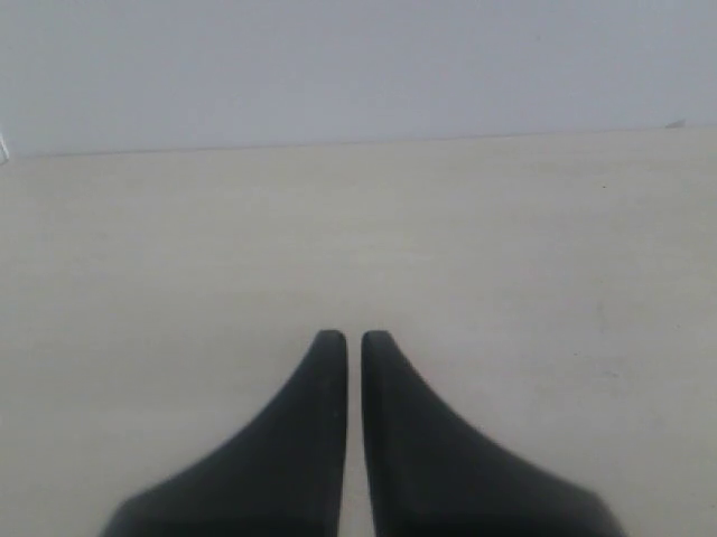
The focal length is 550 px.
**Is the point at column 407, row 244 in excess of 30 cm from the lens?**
yes

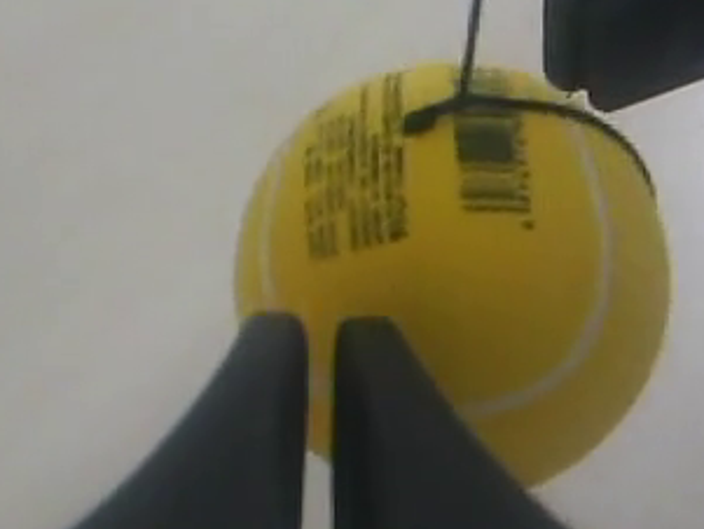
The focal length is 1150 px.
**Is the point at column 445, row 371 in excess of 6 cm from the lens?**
yes

